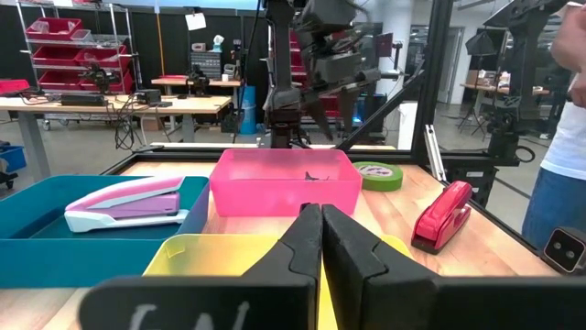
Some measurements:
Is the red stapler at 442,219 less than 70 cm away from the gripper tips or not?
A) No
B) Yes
B
